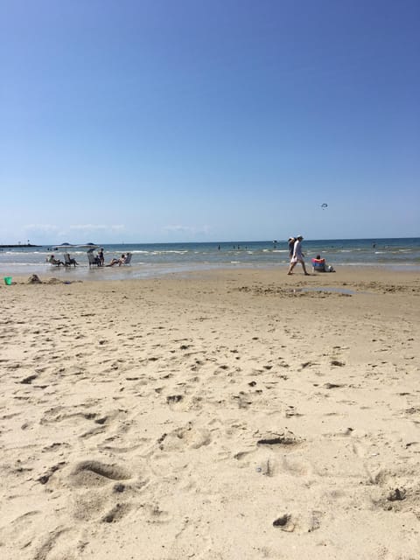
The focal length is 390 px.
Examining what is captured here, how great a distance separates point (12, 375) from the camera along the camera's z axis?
4.55m

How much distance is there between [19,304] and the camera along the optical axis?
409 inches

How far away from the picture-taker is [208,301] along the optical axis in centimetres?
1087

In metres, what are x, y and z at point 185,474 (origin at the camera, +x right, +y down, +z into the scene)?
(-0.16, 1.32, 2.66)

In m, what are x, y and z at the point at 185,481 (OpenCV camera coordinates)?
(-0.16, 1.33, 2.59)

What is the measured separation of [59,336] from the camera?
6.52 metres

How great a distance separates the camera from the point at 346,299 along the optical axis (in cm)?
1072

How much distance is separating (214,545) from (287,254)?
1672 inches

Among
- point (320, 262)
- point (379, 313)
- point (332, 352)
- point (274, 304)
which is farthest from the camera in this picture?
point (320, 262)

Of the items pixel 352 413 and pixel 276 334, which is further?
pixel 276 334

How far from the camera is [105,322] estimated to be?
779 centimetres

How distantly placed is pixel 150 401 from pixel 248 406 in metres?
0.96

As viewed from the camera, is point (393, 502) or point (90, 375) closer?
point (393, 502)

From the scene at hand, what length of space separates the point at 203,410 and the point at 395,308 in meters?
7.19

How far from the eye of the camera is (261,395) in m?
3.98

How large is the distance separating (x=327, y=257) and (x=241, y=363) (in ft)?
104

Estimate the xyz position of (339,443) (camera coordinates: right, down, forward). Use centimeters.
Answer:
(100, 126, 304)

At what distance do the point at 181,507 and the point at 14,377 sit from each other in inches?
118

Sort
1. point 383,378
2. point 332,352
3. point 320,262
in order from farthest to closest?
point 320,262
point 332,352
point 383,378

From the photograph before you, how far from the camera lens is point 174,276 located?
20016 millimetres

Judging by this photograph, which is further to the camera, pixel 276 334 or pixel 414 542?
pixel 276 334

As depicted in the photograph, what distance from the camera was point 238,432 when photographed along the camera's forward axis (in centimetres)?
323

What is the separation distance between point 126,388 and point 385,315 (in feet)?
20.6
